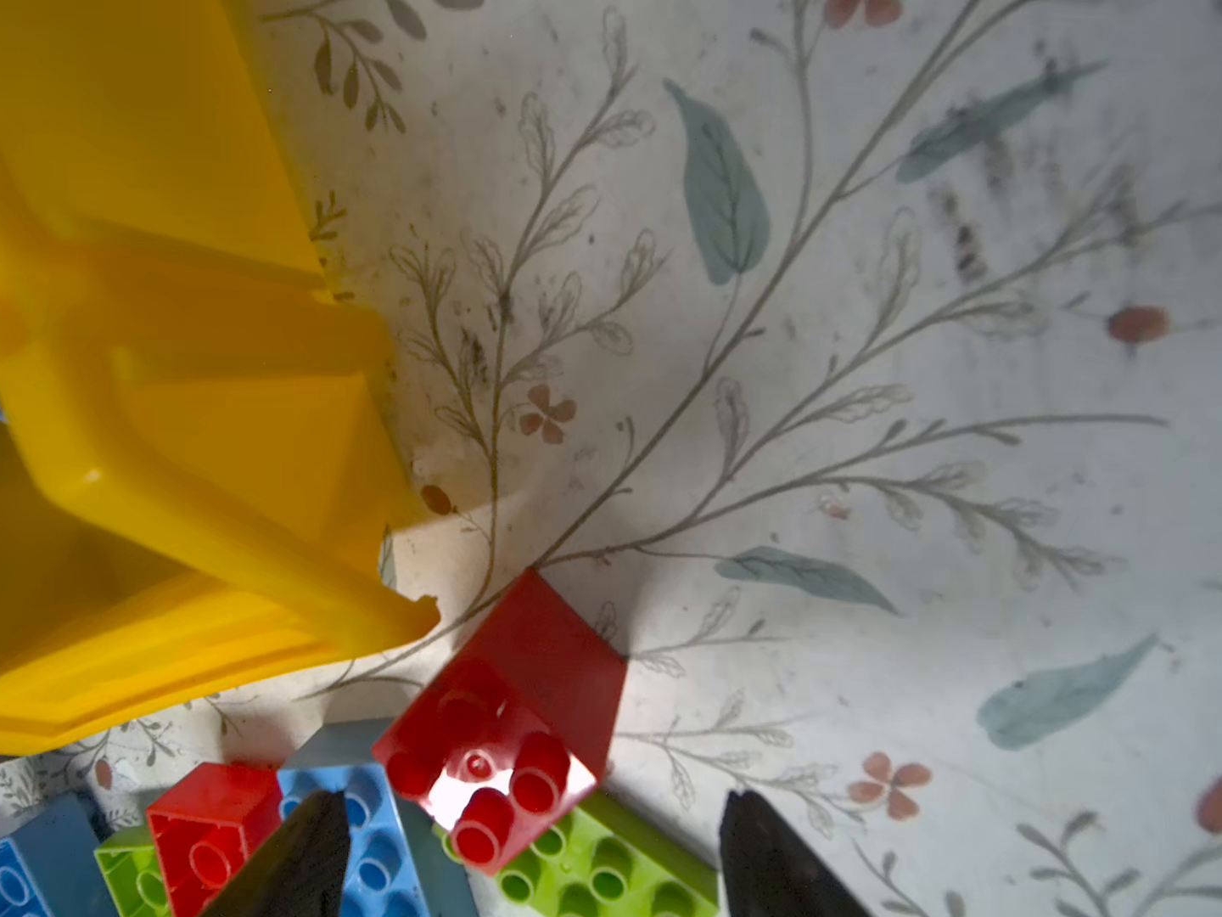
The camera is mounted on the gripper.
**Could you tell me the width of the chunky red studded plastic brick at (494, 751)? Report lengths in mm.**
31 mm

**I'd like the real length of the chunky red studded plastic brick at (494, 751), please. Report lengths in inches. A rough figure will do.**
2 in

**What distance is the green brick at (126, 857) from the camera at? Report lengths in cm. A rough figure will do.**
18 cm

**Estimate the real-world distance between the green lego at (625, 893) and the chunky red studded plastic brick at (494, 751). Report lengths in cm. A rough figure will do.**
6 cm

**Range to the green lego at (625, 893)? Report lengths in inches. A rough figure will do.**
5 in

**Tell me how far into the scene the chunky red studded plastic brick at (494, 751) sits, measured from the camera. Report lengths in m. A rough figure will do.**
0.10 m

